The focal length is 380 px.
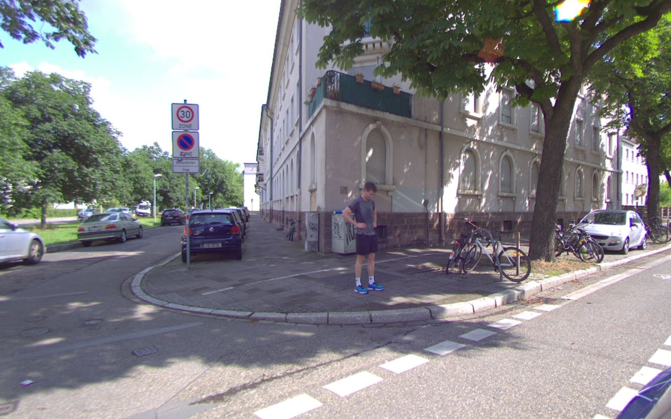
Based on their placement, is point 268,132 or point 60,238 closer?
point 60,238

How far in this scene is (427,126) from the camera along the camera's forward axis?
13202 mm

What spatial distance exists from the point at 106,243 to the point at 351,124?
13677mm

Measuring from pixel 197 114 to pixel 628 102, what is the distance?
20.8 m

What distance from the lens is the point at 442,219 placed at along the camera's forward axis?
13681 mm

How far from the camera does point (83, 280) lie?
7.88 metres

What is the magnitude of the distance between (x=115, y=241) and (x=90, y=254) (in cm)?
641

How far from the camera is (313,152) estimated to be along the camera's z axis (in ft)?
42.0

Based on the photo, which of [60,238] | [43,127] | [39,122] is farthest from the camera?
[39,122]

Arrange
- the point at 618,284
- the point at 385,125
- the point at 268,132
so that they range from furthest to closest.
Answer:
1. the point at 268,132
2. the point at 385,125
3. the point at 618,284

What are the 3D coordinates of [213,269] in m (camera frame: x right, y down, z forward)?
(-2.75, 1.31, 8.70)

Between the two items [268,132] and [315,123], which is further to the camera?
[268,132]

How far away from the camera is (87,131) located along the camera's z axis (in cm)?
2262

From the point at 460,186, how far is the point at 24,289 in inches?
515

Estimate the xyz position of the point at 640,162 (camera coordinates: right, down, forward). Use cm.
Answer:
(4362, -652, 5421)

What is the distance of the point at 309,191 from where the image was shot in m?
13.3

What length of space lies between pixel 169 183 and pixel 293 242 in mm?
38555

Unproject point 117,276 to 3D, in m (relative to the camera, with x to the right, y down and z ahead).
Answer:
(-4.77, 1.41, 8.48)

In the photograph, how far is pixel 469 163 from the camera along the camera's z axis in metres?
15.3

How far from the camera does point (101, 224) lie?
16868mm

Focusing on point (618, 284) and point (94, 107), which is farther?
point (94, 107)

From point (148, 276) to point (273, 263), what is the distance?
2773mm

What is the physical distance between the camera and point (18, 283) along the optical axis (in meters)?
7.54
